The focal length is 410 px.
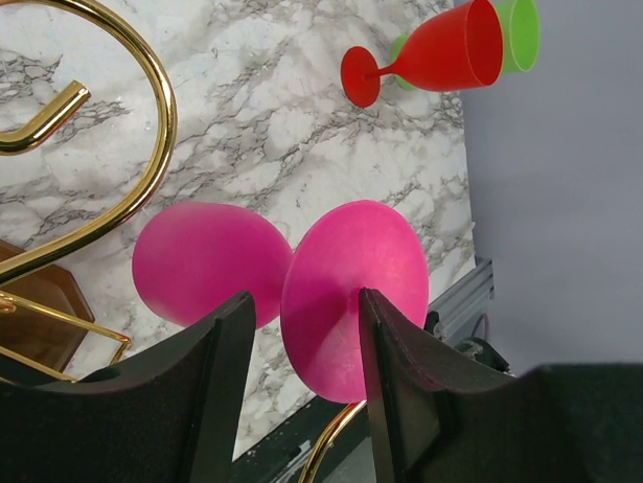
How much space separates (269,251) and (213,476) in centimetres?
12.4

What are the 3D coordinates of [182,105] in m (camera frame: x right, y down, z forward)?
(-0.126, -0.123, 0.372)

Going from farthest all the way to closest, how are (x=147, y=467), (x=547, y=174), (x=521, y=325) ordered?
(x=521, y=325) > (x=547, y=174) > (x=147, y=467)

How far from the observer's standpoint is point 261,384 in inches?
18.36

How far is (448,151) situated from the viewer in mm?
686

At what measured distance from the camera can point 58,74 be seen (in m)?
0.31

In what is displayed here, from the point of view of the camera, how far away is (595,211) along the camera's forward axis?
0.65m

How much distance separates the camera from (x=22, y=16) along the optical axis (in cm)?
28.9

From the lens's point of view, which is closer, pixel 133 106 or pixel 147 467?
pixel 147 467

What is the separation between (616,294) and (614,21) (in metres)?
0.42

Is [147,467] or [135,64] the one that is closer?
[147,467]

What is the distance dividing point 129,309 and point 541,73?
668 millimetres

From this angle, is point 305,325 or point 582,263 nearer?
point 305,325

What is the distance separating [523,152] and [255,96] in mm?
496

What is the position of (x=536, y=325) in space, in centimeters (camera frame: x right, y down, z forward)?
(42.6, 16.7, 80.0)

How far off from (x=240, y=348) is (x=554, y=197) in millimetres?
709

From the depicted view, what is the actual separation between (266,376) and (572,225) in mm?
564

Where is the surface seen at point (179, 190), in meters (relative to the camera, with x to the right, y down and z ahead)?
(-0.131, -0.047, 0.378)

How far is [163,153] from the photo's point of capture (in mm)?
100

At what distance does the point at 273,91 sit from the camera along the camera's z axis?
0.44 metres

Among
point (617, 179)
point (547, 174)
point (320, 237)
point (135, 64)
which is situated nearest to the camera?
point (320, 237)

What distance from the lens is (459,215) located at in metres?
0.73

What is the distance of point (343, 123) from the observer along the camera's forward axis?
513 mm
